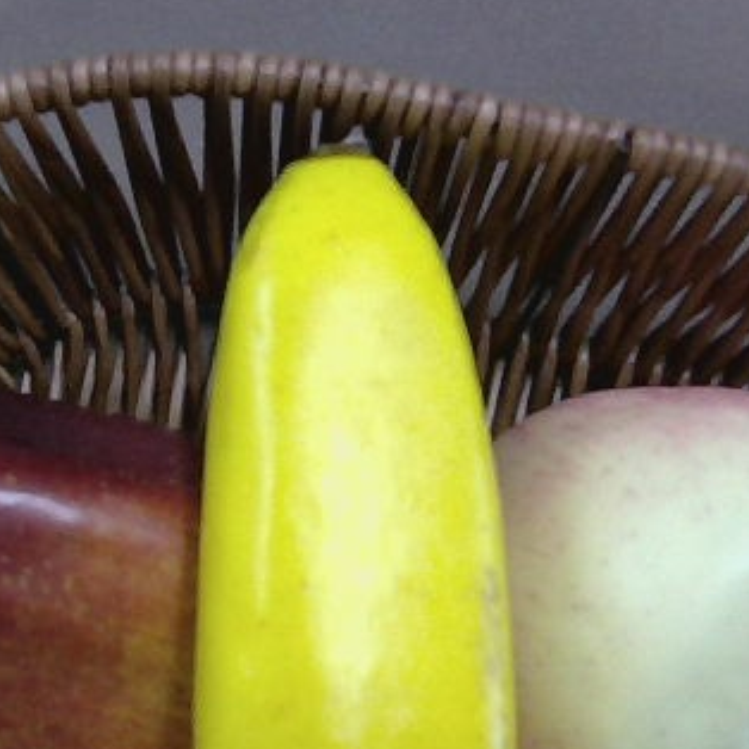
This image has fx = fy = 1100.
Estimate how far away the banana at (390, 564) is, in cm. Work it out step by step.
Real span ≈ 3.8 cm
Edges: (199, 564), (502, 564)
Span in the image = 502 - 199 = 303 px
Depth = focal length × real span / span in the image = 1100 × 3.8 / 303 = 13.8 cm
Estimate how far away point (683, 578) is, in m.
0.14
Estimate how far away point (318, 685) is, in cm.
13.0
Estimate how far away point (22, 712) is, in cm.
16.4
